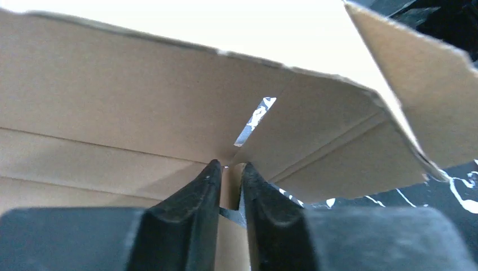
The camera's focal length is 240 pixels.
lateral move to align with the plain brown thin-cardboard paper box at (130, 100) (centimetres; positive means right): -4.1
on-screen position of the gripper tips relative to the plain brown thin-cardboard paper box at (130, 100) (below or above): below
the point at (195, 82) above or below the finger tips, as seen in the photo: above
